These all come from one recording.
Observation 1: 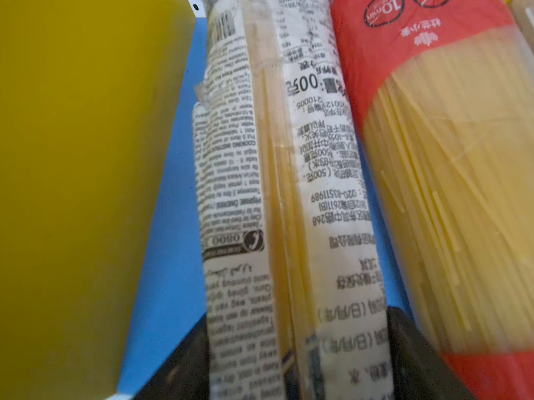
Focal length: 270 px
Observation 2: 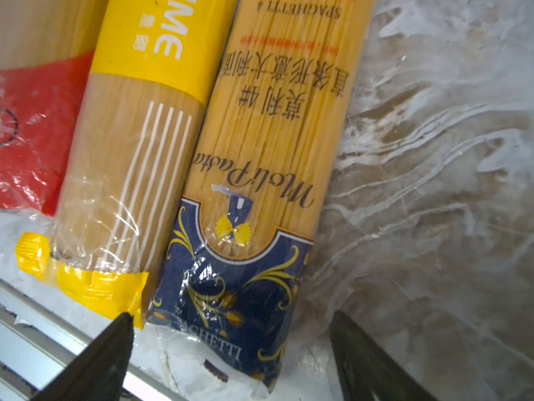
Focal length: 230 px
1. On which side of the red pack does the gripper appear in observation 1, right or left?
Left.
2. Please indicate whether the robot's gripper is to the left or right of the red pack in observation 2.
Right.
